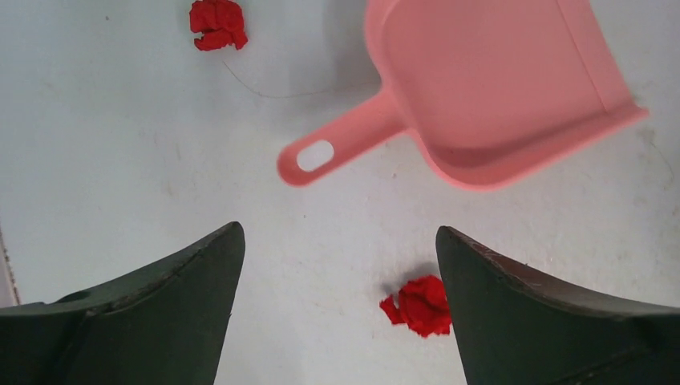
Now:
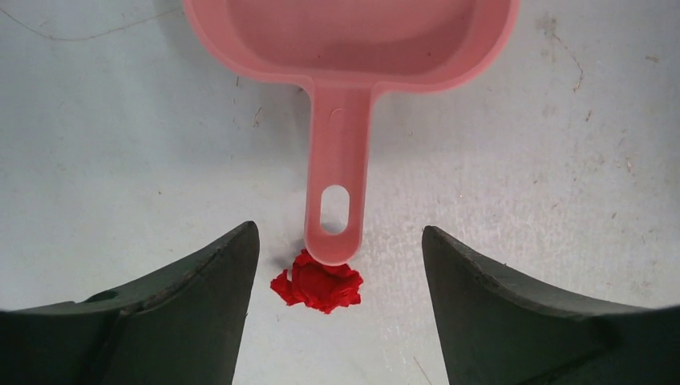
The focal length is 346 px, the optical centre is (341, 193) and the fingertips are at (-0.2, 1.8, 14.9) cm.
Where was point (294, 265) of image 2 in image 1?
[401, 292]
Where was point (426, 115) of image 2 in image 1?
[532, 189]
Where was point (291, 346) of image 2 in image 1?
[379, 361]
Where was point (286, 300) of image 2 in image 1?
[392, 320]
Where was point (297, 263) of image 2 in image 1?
[403, 291]
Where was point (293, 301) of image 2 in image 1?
[398, 322]
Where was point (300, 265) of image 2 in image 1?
[406, 293]
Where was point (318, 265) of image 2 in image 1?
[422, 295]
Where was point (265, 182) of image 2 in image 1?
[390, 221]
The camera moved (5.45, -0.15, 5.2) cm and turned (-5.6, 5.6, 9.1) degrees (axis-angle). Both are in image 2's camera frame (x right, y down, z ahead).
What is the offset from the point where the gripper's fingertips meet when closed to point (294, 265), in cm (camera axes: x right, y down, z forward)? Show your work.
In image 1: (401, 292)
Lens distortion: small
Corrected for the turn = (401, 292) rotated by (5.6, -5.6, -9.1) degrees = (378, 248)
Disparity in x = 378 - 294 = 84 px
Pixels from centre = 378 - 341 = 37 px
Depth = (focal length × move right - pixels from centre × move ahead) / disparity = (346 × 5.45 - 37 × 5.2) / 84 = (1885.7 - 192.4) / 84 = 1693.3 / 84 = 20.2 cm
Right of the camera = (x - centre x) × depth / focal length = (294 - 341) × 20.2 / 346 = -2.7 cm
Down from the camera = (y - centre y) × depth / focal length = (265 - 193) × 20.2 / 346 = 4.2 cm
From the fingertips = (right, down, depth) - fingertips = (-2.7, 4.2, 20.2) - (-0.2, 1.8, 14.9) = (-2.5, 2.4, 5.3) cm
Between the fingers? no
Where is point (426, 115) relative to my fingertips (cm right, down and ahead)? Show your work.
In image 1: (532, 189)
Lens distortion: small
Corrected for the turn = (532, 189) rotated by (5.6, -5.6, -9.1) degrees = (486, 130)
Disparity in x = 486 - 426 = 60 px
Pixels from centre = 486 - 341 = 145 px
Depth = (focal length × move right - pixels from centre × move ahead) / disparity = (346 × 5.45 - 145 × 5.2) / 60 = (1885.7 - 754) / 60 = 1131.7 / 60 = 18.9 cm
Right of the camera = (x - centre x) × depth / focal length = (426 - 341) × 18.9 / 346 = 4.6 cm
Down from the camera = (y - centre y) × depth / focal length = (115 - 193) × 18.9 / 346 = -4.3 cm
From the fingertips = (right, down, depth) - fingertips = (4.6, -4.3, 18.9) - (-0.2, 1.8, 14.9) = (4.8, -6.1, 4.0) cm
Between the fingers? no
